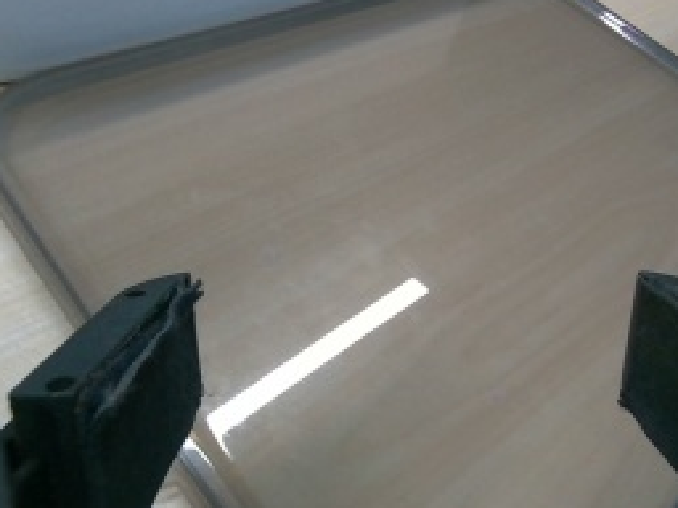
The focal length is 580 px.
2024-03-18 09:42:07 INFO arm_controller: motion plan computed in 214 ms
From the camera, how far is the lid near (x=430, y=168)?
Roughly 0.223 m from the viewpoint.
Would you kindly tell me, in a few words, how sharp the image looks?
Slightly soft and grainy.
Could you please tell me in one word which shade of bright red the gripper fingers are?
Black
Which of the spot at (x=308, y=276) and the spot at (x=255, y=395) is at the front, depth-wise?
The spot at (x=255, y=395) is in front.
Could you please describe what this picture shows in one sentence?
Two dark gripper fingers are held above a clear, shiny, shallow tray or lid with a raised rim, resting on a pale wood-grain surface.
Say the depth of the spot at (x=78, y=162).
0.189 m, roughly.
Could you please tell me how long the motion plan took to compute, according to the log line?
214 ms
